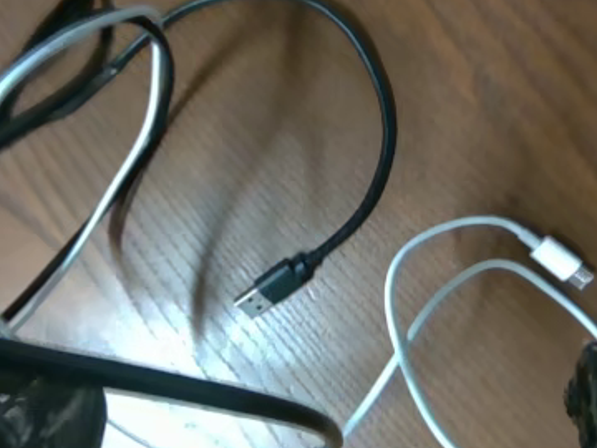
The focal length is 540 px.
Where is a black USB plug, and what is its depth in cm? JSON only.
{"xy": [282, 281], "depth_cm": 23.1}
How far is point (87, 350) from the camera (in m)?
0.258
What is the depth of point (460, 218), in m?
0.225
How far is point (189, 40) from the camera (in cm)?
25.4
